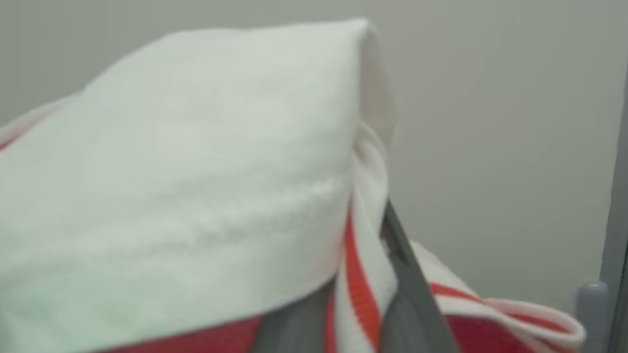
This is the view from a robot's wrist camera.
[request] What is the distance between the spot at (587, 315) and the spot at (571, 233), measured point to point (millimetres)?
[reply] 130 millimetres.
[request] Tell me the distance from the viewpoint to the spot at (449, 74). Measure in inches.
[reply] 18.6 inches.
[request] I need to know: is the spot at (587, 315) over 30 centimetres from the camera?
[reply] Yes.
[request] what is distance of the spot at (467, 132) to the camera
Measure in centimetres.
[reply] 49.2 centimetres.
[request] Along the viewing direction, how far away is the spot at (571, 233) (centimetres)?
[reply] 51.0 centimetres.
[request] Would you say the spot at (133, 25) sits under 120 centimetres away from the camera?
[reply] Yes.
